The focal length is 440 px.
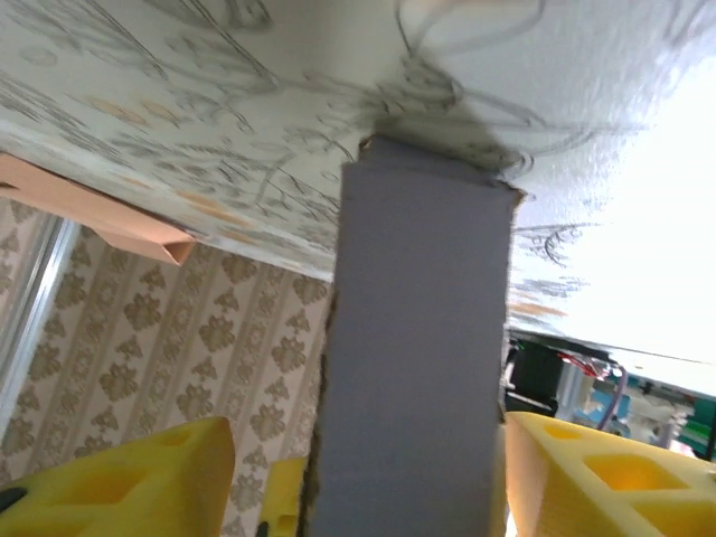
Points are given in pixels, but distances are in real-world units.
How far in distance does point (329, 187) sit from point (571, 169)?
6.9 centimetres

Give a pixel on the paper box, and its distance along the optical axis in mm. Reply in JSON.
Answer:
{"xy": [420, 369], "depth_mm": 70}

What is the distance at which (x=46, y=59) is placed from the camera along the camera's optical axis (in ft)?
0.284

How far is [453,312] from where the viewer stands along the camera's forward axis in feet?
0.233

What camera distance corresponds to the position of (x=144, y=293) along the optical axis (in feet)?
2.663

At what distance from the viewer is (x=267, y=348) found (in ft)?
2.743

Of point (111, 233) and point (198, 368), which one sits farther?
point (198, 368)

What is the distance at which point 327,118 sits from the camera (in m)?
0.075

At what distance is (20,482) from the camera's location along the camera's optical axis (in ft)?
0.215

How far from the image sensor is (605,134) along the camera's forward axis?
0.054 meters

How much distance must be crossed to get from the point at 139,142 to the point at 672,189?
139 mm

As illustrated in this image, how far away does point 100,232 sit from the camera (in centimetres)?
48.3

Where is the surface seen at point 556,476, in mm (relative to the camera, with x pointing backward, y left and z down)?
(-68, -31, 33)

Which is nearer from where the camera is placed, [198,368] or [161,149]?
[161,149]

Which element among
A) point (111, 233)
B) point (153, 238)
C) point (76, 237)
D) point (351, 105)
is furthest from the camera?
point (76, 237)

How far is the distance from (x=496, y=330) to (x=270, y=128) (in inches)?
2.30

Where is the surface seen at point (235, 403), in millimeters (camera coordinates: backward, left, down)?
(-824, 238, 256)

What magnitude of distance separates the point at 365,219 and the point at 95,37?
53 millimetres
